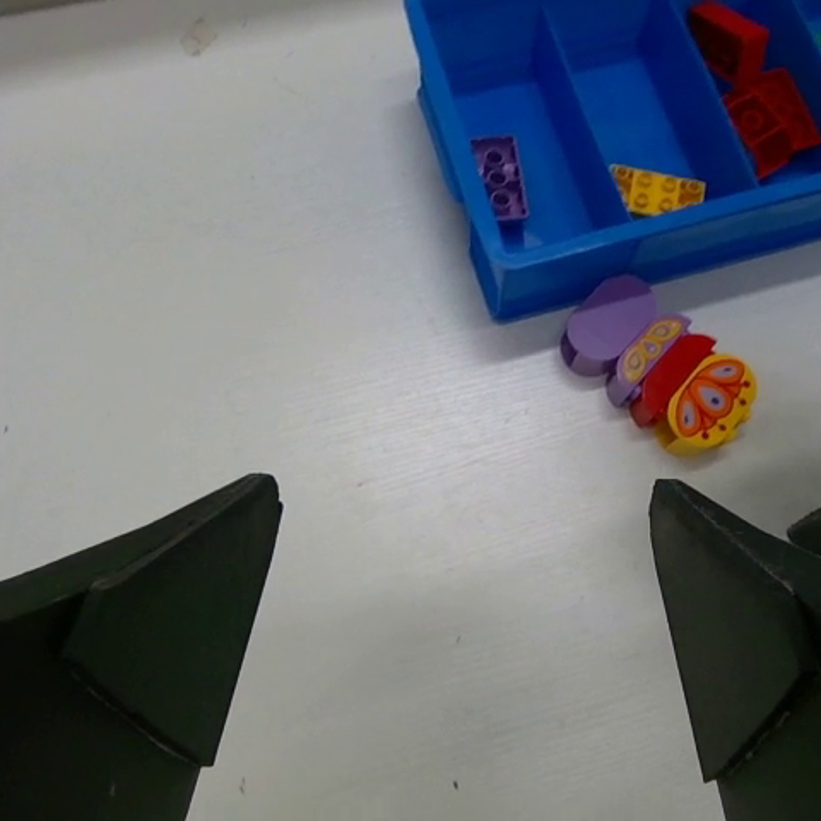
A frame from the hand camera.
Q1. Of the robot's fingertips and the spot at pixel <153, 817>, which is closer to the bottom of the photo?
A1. The spot at pixel <153, 817>.

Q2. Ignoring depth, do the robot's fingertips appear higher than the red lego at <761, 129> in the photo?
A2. No.

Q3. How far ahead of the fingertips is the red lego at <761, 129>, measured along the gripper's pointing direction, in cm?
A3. 34.4 centimetres.

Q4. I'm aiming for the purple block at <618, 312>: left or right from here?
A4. Right.

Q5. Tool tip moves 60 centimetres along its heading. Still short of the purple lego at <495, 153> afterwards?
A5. No.

